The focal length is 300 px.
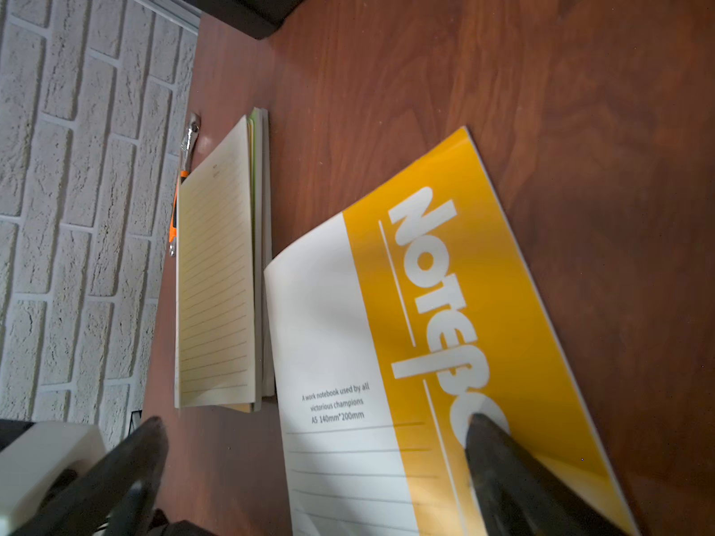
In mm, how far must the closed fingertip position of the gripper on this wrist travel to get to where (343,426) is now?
50

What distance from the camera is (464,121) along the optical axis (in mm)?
119

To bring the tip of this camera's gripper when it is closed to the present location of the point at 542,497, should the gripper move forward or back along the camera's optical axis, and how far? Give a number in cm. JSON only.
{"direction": "back", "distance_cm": 2.3}

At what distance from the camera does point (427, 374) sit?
116 millimetres

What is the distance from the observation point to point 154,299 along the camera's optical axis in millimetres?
545

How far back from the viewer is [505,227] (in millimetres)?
105

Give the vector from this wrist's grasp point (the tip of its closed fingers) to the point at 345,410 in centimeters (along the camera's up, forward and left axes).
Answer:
(-1.3, 4.6, -0.6)

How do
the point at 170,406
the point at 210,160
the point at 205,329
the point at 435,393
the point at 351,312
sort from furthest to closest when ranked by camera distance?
1. the point at 170,406
2. the point at 210,160
3. the point at 205,329
4. the point at 351,312
5. the point at 435,393

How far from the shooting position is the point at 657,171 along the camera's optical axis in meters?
0.08

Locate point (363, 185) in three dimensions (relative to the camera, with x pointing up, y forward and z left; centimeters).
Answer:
(3.9, 15.4, -0.2)

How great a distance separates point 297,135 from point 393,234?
0.380ft

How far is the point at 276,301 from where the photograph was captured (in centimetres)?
19.2

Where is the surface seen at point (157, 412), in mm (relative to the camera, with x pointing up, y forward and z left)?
(-196, 403, 290)

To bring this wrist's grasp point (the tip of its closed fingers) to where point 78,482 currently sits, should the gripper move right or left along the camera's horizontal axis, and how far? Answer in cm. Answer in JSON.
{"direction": "left", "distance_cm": 5.1}

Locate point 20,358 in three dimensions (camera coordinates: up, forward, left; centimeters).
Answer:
(-13.7, 41.7, 54.1)

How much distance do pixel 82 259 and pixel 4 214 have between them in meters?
0.11

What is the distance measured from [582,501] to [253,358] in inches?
6.42

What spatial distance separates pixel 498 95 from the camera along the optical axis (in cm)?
11.2

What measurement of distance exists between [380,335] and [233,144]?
19.4 centimetres

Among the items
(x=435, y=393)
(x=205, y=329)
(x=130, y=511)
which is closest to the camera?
(x=130, y=511)

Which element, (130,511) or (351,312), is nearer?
(130,511)

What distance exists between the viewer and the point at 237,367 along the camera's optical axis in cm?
19.6

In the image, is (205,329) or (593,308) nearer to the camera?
(593,308)

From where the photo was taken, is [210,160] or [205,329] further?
[210,160]

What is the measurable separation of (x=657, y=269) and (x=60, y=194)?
66.8 centimetres

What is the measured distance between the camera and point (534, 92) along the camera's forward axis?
0.10 metres

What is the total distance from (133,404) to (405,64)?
69.2cm
